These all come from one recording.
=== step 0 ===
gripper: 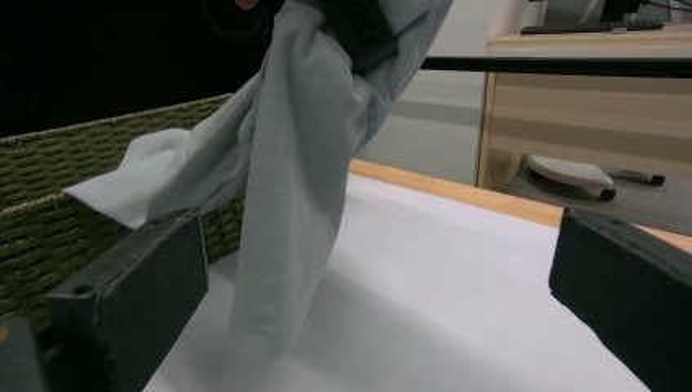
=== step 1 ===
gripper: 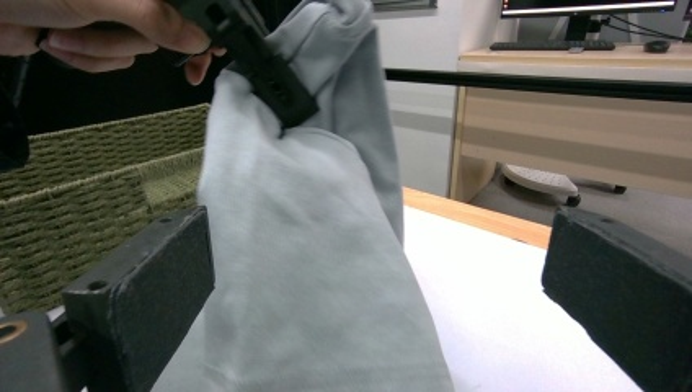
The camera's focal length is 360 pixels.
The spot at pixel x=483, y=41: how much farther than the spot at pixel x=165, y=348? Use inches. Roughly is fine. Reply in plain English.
The difference in camera distance, the spot at pixel x=483, y=41 minus the spot at pixel x=165, y=348, is 58 inches.
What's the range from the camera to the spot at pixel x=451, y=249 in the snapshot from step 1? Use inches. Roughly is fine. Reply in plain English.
The camera sees the spot at pixel x=451, y=249 in the snapshot from step 1 at a depth of 17 inches.
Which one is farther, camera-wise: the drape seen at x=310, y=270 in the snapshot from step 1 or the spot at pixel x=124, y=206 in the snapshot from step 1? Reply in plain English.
As for the drape seen at x=310, y=270 in the snapshot from step 1 and the spot at pixel x=124, y=206 in the snapshot from step 1, the farther away is the spot at pixel x=124, y=206 in the snapshot from step 1.
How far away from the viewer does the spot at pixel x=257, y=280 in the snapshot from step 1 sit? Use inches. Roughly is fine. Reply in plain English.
From where the picture was taken, the spot at pixel x=257, y=280 in the snapshot from step 1 is about 6 inches away.
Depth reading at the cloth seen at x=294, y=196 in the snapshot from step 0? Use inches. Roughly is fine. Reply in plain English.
The camera is separated from the cloth seen at x=294, y=196 in the snapshot from step 0 by 7 inches.
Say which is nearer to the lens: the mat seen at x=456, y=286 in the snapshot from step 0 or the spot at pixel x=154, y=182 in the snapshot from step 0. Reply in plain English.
Looking at the mat seen at x=456, y=286 in the snapshot from step 0 and the spot at pixel x=154, y=182 in the snapshot from step 0, what sits nearer the lens is the spot at pixel x=154, y=182 in the snapshot from step 0.
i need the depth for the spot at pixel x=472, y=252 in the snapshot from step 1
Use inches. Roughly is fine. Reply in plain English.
Relative to the camera, the spot at pixel x=472, y=252 in the snapshot from step 1 sits at a depth of 16 inches.
